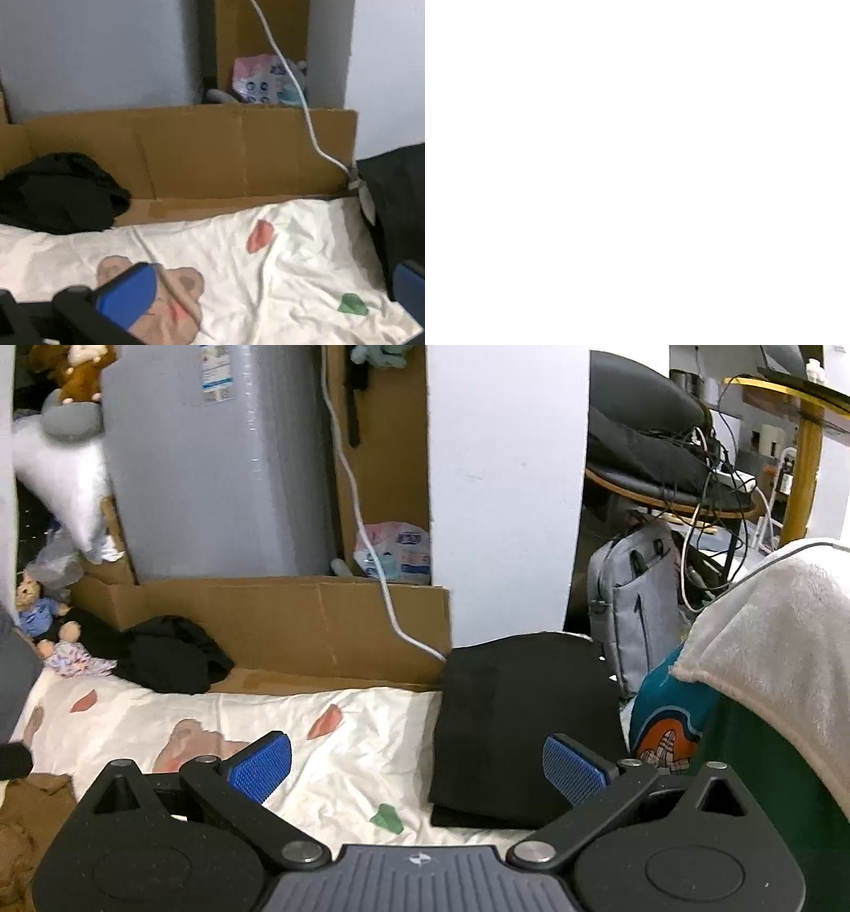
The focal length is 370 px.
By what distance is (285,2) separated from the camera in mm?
857

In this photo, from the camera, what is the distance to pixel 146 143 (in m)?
0.769

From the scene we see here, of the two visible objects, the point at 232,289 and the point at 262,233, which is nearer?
the point at 232,289

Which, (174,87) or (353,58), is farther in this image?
(174,87)

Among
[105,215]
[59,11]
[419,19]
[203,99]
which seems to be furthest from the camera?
[203,99]

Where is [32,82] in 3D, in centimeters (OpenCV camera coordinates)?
(-41.7, -20.0, 75.4)

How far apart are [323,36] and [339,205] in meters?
0.383

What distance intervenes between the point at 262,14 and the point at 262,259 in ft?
1.805

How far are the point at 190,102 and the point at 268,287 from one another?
1.468 feet

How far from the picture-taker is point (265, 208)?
2.454 feet

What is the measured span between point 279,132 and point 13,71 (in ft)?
2.029

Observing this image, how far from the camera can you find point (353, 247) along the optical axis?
2.138 feet

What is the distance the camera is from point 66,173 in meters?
0.763

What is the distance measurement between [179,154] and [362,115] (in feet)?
1.276

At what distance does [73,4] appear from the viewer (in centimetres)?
65.3

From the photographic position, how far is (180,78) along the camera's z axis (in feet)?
2.518

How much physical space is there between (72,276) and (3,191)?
0.301 metres

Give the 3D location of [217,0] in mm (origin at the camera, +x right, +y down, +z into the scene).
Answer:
(0, -439, 868)

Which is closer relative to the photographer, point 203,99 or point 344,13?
point 344,13

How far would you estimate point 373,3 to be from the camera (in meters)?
0.559

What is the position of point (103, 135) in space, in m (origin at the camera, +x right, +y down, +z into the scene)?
(-0.237, -0.079, 0.772)

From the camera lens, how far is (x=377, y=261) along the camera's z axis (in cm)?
61.6

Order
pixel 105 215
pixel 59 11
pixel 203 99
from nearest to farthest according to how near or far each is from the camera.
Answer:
pixel 59 11 < pixel 105 215 < pixel 203 99
